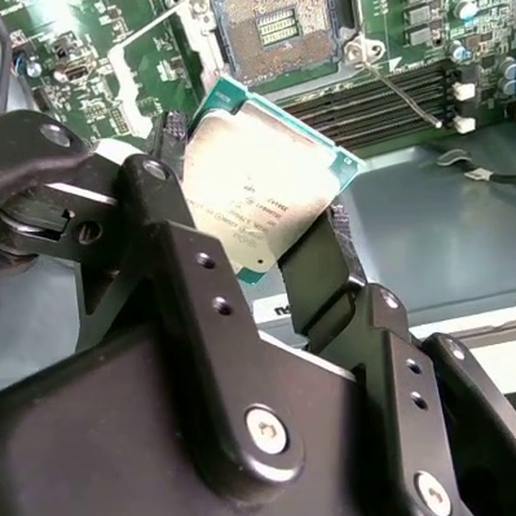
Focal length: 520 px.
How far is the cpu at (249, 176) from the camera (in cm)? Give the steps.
Physical size ≈ 4.6 cm
Opposite edges: (190, 125), (308, 226)
Size in pixels = sqrt((308 - 190)^2 + (226 - 125)^2) = 155 px
Distance = focal length * physical size / size in pixels = 520 * 4.6 / 155 = 15.4 cm
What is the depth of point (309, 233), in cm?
15.6
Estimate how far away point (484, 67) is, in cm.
27.8
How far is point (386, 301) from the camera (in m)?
0.13
